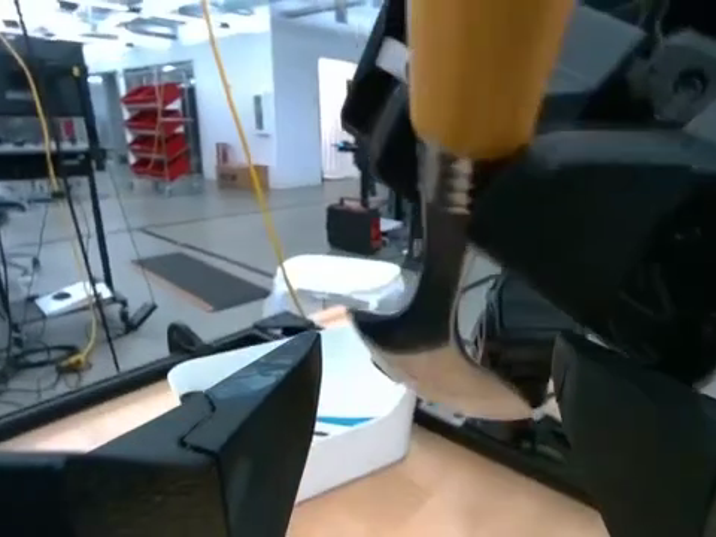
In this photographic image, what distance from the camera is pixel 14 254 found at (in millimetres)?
3268

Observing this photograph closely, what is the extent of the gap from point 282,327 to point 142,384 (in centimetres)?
18.2

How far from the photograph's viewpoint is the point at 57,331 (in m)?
2.642

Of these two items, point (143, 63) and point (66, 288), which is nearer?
point (66, 288)

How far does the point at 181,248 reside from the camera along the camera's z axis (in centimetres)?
426.2

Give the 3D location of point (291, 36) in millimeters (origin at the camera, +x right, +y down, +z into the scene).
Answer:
(-738, -2629, 5558)

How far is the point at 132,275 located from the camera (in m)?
3.505

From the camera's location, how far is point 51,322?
272.5 cm

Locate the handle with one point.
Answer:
(484, 75)

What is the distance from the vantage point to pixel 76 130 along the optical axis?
2.461 meters

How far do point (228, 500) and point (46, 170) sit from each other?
2.922 metres

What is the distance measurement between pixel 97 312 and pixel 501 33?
3.081 metres

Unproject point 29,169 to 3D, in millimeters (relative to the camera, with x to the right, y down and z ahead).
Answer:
(-1602, -485, 2490)

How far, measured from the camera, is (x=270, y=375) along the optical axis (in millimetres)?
82

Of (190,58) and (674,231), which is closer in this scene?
(674,231)

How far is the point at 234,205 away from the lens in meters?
5.522

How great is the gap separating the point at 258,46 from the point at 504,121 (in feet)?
20.405
